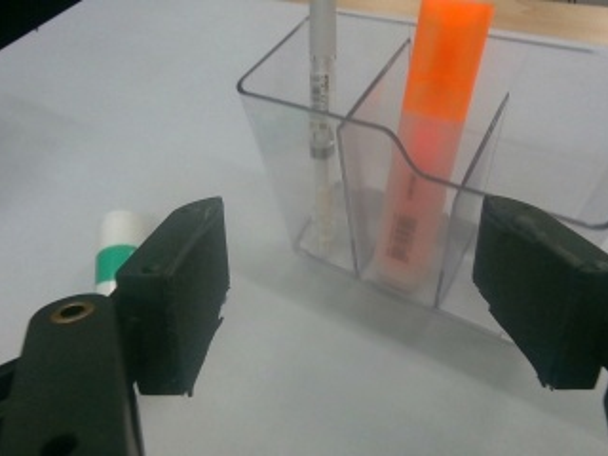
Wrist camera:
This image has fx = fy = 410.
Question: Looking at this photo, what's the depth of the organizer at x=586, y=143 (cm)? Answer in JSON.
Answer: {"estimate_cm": 15.0}

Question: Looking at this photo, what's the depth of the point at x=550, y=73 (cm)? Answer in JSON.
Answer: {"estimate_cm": 14.1}

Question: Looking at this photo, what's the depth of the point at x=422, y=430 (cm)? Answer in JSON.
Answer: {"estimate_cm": 16.3}

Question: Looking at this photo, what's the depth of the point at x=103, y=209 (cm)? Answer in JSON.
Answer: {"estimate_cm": 26.9}

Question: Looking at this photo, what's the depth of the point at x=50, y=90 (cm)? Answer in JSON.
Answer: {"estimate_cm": 37.3}

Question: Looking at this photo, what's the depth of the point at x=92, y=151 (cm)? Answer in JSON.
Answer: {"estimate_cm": 30.9}

